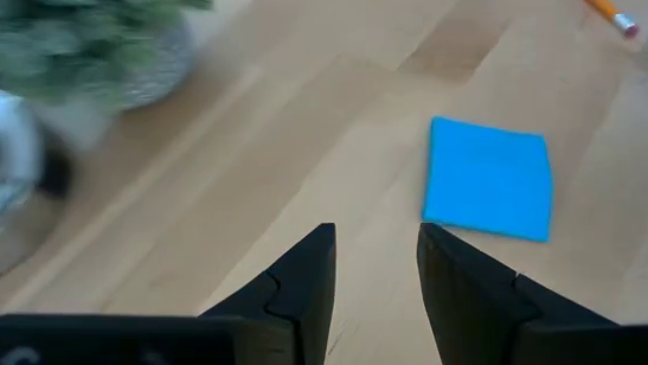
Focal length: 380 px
How far apart are the spot at pixel <568, 5> and the spot at pixel <533, 283> in real space, point to point (centimeters)? Roughly is fine. -> 35 centimeters.
Of the spot at pixel <607, 197> and the spot at pixel <122, 10>, which sits deeper in the scene? -> The spot at pixel <607, 197>.
What's the z-distance of the spot at pixel <560, 222> from the camera (centimeters)? Roughly is fine. -> 24 centimeters.
